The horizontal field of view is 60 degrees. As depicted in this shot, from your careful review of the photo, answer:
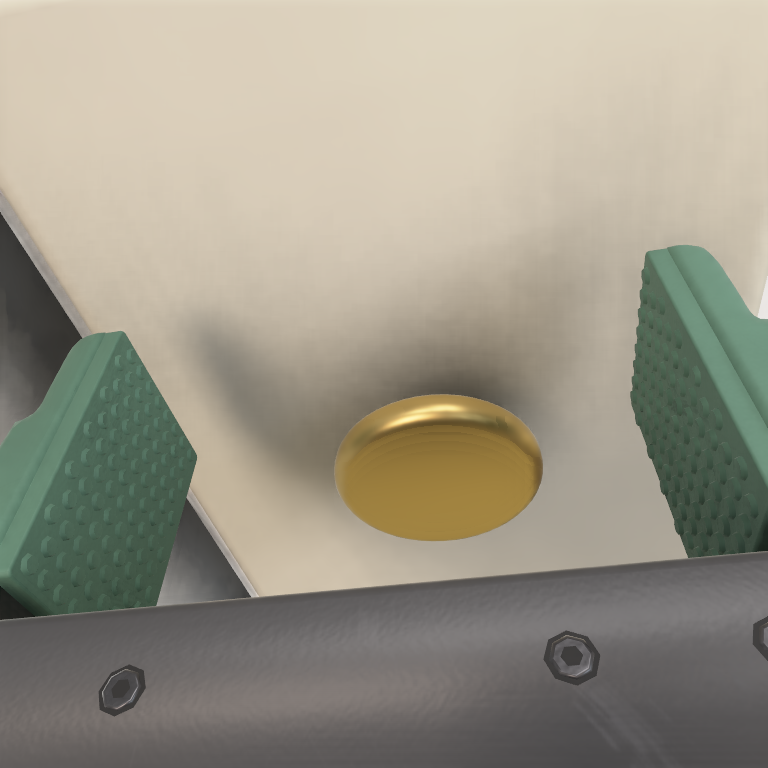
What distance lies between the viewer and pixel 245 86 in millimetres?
117

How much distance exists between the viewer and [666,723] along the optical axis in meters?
0.054

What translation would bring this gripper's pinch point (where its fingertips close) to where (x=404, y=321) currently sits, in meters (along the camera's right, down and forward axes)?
(0.004, -0.011, 0.021)

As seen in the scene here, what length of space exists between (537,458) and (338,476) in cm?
4.4

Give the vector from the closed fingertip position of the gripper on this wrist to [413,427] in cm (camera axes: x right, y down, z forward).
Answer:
(0.5, 1.2, 0.5)

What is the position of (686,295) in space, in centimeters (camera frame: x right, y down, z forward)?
(4.7, -1.4, 10.2)

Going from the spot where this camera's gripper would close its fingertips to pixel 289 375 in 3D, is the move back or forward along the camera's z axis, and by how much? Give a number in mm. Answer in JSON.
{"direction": "forward", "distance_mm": 33}

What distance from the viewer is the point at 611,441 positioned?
18.1cm

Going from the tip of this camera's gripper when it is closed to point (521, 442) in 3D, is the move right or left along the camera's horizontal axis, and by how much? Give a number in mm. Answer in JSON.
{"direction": "right", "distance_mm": 28}

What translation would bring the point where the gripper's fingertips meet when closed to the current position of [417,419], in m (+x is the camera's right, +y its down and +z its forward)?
(0.006, 0.011, 0.004)

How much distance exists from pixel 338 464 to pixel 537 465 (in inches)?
1.74

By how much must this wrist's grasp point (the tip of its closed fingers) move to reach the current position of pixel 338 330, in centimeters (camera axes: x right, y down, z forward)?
(-1.2, -0.9, 2.3)

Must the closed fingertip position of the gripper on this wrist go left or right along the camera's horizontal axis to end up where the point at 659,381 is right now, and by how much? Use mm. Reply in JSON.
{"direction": "right", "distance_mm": 46}

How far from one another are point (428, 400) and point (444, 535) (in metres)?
0.043

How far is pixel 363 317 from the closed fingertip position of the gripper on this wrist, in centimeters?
2.5

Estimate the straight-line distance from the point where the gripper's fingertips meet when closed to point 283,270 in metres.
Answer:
0.034

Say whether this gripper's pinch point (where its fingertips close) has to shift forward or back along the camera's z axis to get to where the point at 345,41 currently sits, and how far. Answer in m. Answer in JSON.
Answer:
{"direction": "back", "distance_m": 0.020}

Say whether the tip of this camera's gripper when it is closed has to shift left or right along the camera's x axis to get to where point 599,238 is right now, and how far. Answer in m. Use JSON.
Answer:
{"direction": "right", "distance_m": 0.044}

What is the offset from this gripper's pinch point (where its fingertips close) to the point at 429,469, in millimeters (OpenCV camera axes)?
(9, 22, 14)

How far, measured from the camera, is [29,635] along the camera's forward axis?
2.80 inches
